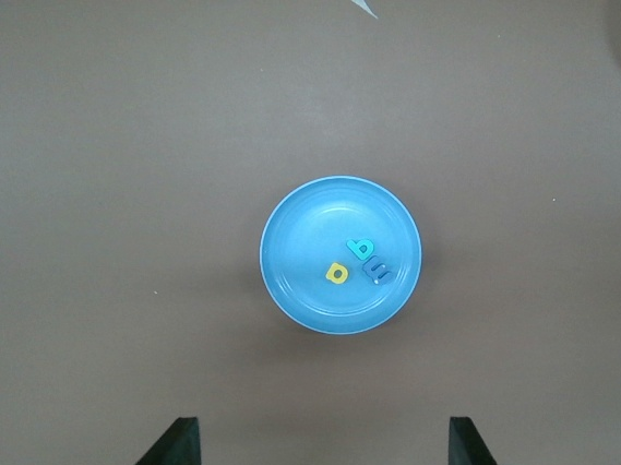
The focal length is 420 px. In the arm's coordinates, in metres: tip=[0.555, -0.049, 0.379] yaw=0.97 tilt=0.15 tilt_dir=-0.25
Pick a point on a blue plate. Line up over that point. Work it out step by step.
Blue plate: at (341, 248)
Spot straight below the gripper: (328, 247)
Error right in the picture: about 0.016 m
Error up in the picture: about -0.001 m
Picture right, in the arm's axes = (cos(yaw), sin(yaw)) = (cos(0.97), sin(0.97)) = (0.565, 0.825)
Picture up, in the arm's axes = (-sin(yaw), cos(yaw)) = (-0.825, 0.565)
Move = error right * picture right + error up * picture up = 0.016 * (0.565, 0.825) + (-0.001) * (-0.825, 0.565) = (0.010, 0.013) m
Goal = tip + move = (0.555, -0.049) + (0.010, 0.013) = (0.565, -0.036) m
Length of the move = sqrt(0.010^2 + 0.013^2) = 0.016 m
Lined up before moving (within 0.02 m)? 0.016 < 0.02, so yes
